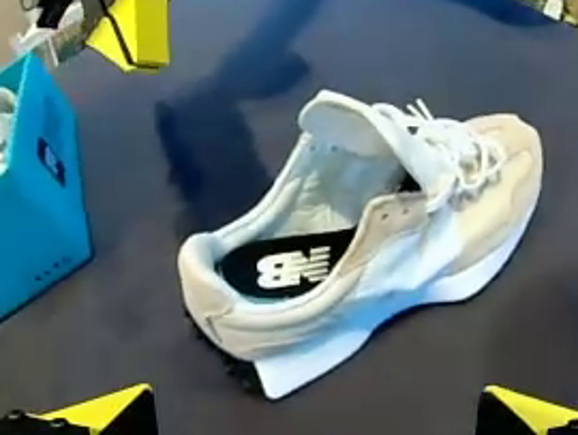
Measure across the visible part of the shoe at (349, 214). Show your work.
Physical size ≈ 14.4 cm
Edge pixels: (289, 156), (442, 303)
Size in the image = √((442 − 289)² + (303 − 156)²) = 212 px
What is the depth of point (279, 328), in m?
0.25
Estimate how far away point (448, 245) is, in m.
0.28
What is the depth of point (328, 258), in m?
0.29
